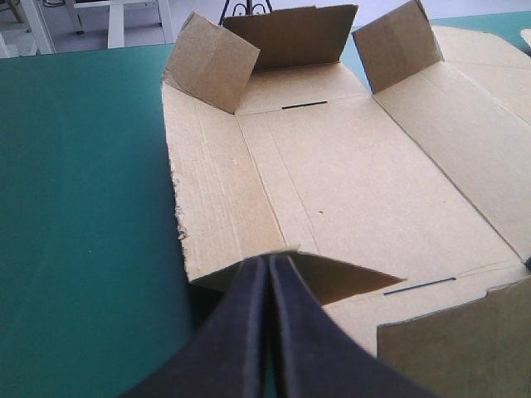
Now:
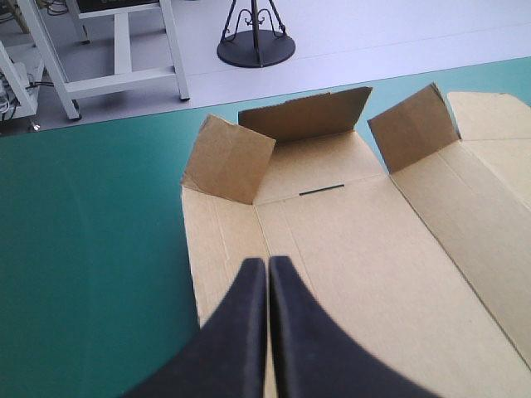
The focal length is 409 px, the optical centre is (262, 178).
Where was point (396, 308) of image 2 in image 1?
[372, 194]
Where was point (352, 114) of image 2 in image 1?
[338, 40]
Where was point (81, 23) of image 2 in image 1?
[76, 13]
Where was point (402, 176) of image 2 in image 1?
[385, 94]
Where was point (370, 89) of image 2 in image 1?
[356, 7]
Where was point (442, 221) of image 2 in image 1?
[422, 130]
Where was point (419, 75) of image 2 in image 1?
hidden
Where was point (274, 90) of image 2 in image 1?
hidden
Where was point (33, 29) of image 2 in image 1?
[27, 8]
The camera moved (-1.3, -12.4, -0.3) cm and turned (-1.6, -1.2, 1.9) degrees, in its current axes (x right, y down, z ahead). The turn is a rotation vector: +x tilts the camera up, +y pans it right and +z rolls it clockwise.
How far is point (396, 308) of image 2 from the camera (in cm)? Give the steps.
Match in image 1: (372, 194)
Lens distortion: small
With the camera's turn undone = (372, 194) rotated by (1.6, 1.2, -1.9) degrees = (381, 179)
Disparity in y = 179 - 308 = -129 px
Pixels from centre = 179 - 178 = 1 px
Depth = (focal length * move down - pixels from centre * move ahead) / disparity = (409 * (-12.4) - 1 * (-0.3)) / (-129) = (-5071.6 - (-0.3)) / (-129) = -5071.3 / (-129) = 39.3 cm
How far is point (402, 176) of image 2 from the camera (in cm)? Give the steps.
Match in image 1: (385, 94)
Lens distortion: small
With the camera's turn undone = (385, 94) rotated by (1.6, 1.2, -1.9) degrees = (392, 77)
Disparity in y = 77 - 176 = -99 px
Pixels from centre = 77 - 178 = -101 px
Depth = (focal length * move down - pixels from centre * move ahead) / disparity = (409 * (-12.4) - (-101) * (-0.3)) / (-99) = (-5071.6 - 30.3) / (-99) = -5101.9 / (-99) = 51.5 cm
